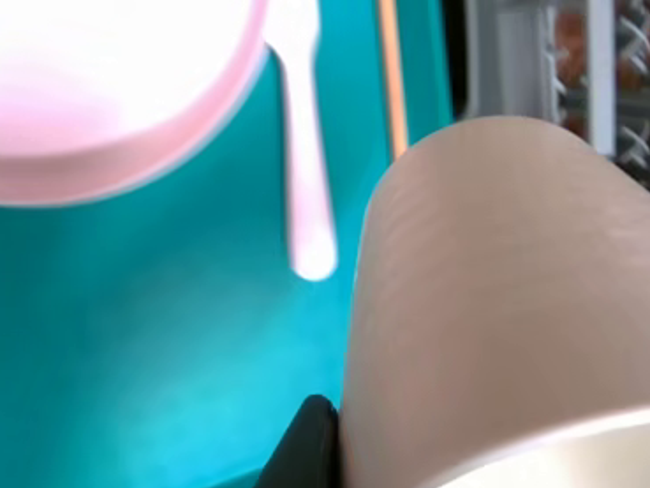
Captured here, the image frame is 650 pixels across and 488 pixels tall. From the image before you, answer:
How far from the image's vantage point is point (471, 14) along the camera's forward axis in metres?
0.23

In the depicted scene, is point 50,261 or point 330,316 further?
point 330,316

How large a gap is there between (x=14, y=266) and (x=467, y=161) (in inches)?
8.37

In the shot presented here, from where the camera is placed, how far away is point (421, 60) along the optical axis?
26.0cm

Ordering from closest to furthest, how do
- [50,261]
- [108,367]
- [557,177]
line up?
[557,177] < [50,261] < [108,367]

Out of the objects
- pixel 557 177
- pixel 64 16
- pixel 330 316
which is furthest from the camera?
pixel 330 316

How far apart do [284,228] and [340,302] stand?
51mm

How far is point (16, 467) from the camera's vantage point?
0.902 feet

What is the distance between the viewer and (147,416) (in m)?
0.28

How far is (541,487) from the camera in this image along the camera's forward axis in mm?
109

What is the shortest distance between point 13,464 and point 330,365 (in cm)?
15.6

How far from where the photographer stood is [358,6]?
249mm

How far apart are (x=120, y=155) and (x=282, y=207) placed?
75mm

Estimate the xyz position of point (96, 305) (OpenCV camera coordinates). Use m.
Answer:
(-0.102, 0.027, 0.259)

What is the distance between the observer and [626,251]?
7.1 centimetres

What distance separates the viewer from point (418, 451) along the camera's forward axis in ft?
0.20

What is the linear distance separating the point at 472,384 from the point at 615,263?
24mm

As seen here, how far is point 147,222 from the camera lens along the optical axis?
254 millimetres

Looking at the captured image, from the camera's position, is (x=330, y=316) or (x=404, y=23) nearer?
(x=404, y=23)

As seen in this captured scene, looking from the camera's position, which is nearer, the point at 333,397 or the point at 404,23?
the point at 404,23

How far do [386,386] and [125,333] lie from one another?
0.720 ft

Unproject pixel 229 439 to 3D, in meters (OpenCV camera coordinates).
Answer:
(-0.049, 0.101, 0.304)

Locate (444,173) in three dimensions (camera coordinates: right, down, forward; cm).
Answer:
(2.2, -1.3, 10.3)
